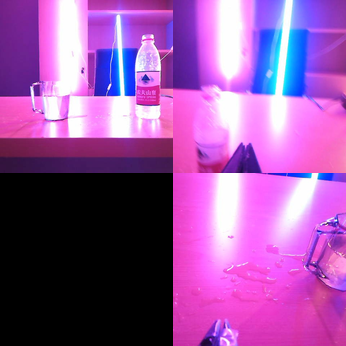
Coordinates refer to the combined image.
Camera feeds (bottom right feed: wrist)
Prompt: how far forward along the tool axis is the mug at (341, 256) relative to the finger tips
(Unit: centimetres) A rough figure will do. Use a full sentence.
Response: The remaining forward travel before the fingers are even with the mug at (341, 256) is 16 cm.

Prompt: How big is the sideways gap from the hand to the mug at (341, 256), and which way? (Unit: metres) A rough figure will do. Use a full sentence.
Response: The TCP must translate sideways to align with the mug at (341, 256), by 0.15 m right.

